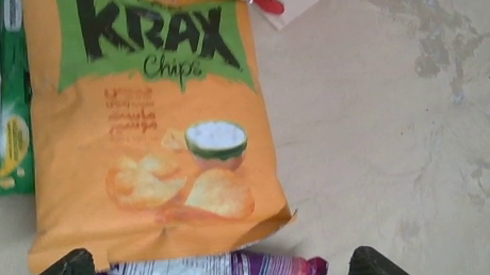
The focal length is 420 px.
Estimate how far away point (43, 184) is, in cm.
19.8
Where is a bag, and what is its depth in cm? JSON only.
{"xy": [154, 149], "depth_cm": 22.1}
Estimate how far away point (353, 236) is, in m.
0.325
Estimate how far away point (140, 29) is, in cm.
24.5
